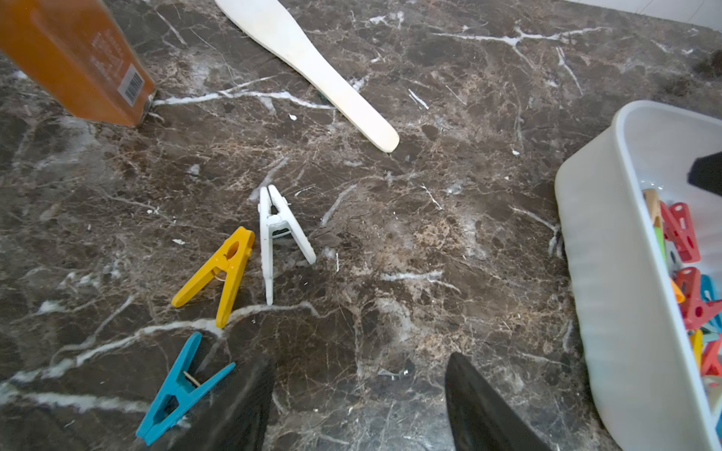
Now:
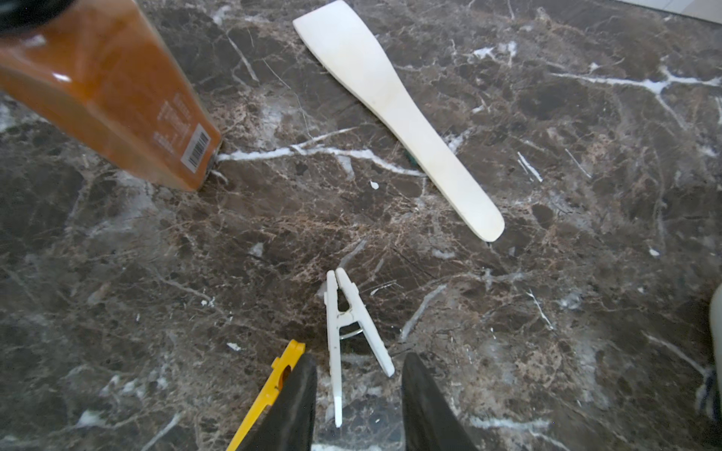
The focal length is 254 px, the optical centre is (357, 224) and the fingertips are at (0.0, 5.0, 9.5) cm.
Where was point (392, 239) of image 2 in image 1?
[310, 155]
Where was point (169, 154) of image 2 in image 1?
[105, 80]
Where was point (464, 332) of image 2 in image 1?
[373, 216]
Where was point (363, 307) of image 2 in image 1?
[289, 211]
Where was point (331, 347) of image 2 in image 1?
[262, 238]
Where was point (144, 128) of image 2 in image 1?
[81, 49]
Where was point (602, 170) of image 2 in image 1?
[475, 98]
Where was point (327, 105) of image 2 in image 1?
[248, 60]
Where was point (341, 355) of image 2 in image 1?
[273, 241]
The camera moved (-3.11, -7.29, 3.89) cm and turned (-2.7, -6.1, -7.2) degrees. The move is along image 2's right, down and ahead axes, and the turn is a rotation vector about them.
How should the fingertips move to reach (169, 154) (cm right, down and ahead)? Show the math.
Match in image 1: (105, 80)
Lens distortion: small
Corrected for the turn = (105, 80) rotated by (2.7, 6.1, 7.2) degrees = (166, 50)
Shift in y = 50 − 154 = -104 px
Pixels from centre = 50 − 224 = -174 px
Depth = (focal length × move down − pixels from centre × move ahead) ÷ shift = (254 × (-7.29) − (-174) × 3.89) ÷ (-104) = (-1851.66 − (-676.86)) ÷ (-104) = -1174.8 ÷ (-104) = 11.3 cm
Right of the camera ≈ -8.5 cm
Down from the camera ≈ -2.9 cm
Offset = (right, down, depth) − fingertips = (-8.5, -2.9, 11.3) − (0.0, 5.0, 9.5) = (-8.5, -7.9, 1.8) cm
Would closing now pinch that exact spot? no
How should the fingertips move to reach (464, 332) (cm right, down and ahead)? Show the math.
Match in image 1: (373, 216)
Lens distortion: small
Corrected for the turn = (373, 216) rotated by (2.7, 6.1, 7.2) degrees = (402, 208)
Shift in y = 208 − 332 = -124 px
Pixels from centre = 208 − 224 = -16 px
Depth = (focal length × move down − pixels from centre × move ahead) ÷ shift = (254 × (-7.29) − (-16) × 3.89) ÷ (-124) = (-1851.66 − (-62.24)) ÷ (-124) = -1789.42 ÷ (-124) = 14.4 cm
Right of the camera ≈ 6.1 cm
Down from the camera ≈ 5.8 cm
Offset = (right, down, depth) − fingertips = (6.1, 5.8, 14.4) − (0.0, 5.0, 9.5) = (6.1, 0.8, 4.9) cm
Would closing now pinch that exact spot? no
